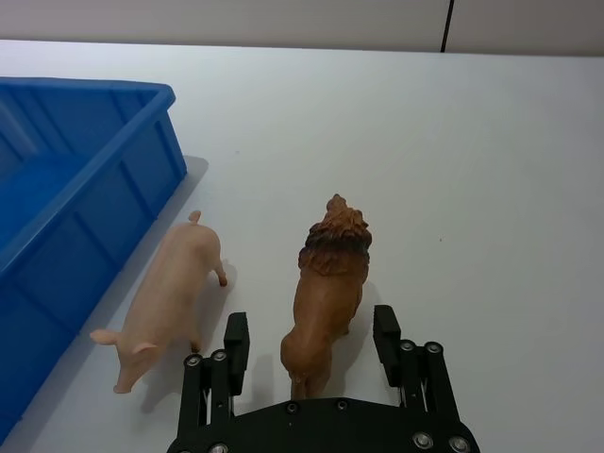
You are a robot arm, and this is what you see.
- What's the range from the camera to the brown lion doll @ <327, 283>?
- I'd say 0.166 metres.
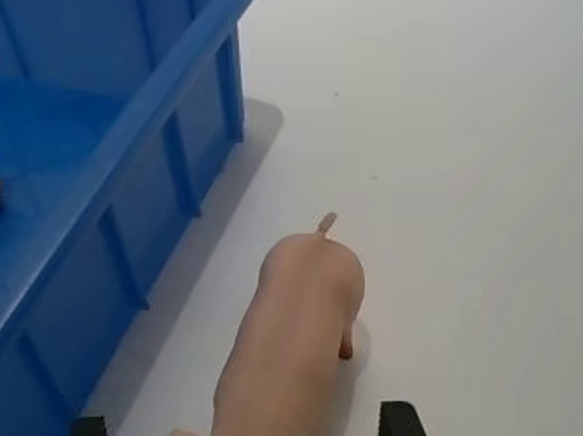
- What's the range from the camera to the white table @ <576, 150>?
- I'd say 0.294 metres.
